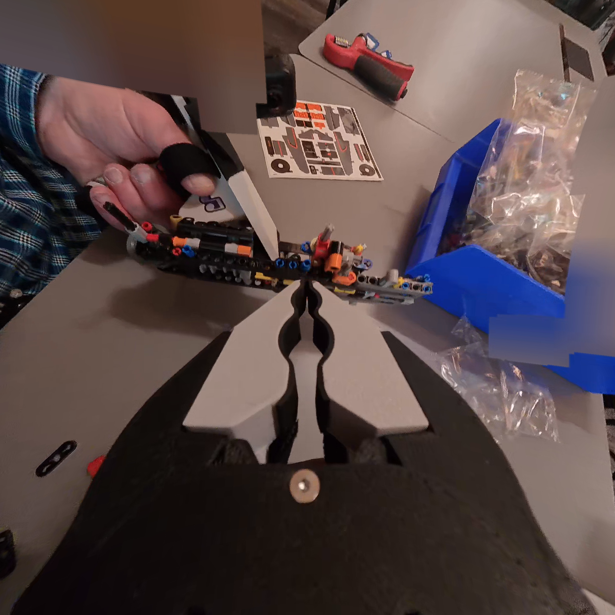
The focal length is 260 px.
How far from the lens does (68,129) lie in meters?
0.185

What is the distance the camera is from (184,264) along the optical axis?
174 millimetres

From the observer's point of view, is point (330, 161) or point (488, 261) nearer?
point (488, 261)

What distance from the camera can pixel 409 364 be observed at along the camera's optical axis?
8.2cm

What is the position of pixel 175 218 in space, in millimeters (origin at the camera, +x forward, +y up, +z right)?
(175, 60, -89)

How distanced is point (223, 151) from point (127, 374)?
182mm

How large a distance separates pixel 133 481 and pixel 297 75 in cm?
52.7

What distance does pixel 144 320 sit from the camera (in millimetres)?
221

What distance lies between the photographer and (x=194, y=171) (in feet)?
0.575

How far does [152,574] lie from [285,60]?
0.980 feet

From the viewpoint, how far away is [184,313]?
23.2cm

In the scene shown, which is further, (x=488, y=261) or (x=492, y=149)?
(x=492, y=149)

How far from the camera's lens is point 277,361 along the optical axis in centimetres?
8.2

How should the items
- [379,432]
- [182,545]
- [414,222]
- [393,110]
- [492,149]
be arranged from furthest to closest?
[393,110] → [414,222] → [492,149] → [379,432] → [182,545]

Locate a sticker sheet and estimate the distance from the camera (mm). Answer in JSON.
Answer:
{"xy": [319, 143], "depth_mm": 358}

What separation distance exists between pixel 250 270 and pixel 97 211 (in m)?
0.136

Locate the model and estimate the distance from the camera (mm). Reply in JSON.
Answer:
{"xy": [233, 259], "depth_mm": 172}

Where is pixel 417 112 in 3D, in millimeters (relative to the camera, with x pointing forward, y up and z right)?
(451, 340, 192)

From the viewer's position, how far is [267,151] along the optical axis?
32.7 cm
